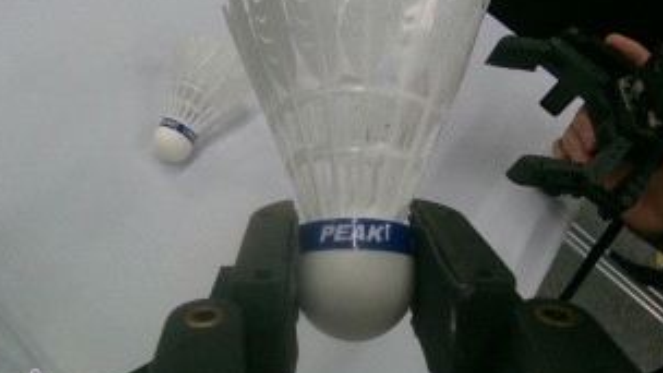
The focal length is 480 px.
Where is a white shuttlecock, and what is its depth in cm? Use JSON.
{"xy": [210, 83], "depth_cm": 30.9}
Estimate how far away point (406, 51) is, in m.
0.080
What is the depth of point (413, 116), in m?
0.083
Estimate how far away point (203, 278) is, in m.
0.295
